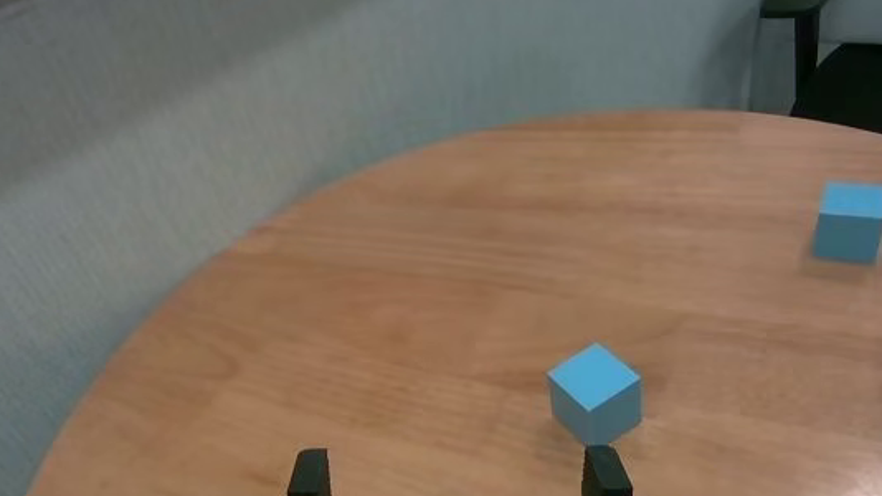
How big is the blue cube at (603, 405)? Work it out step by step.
Actual span: about 4.1 cm
Opposite edges: (572, 358), (622, 433)
Span in the image = sqrt((622 - 572)^2 + (433 - 358)^2) = 90 px
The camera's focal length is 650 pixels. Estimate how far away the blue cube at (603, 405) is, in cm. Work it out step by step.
Depth = focal length * actual span / span in the image = 650 * 4.1 / 90 = 29.6 cm
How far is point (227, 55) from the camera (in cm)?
47.5
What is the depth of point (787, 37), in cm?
124.5
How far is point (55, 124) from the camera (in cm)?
40.4
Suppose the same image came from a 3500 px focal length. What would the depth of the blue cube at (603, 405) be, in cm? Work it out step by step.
Depth = focal length * actual span / span in the image = 3500 * 4.1 / 90 = 159.4 cm
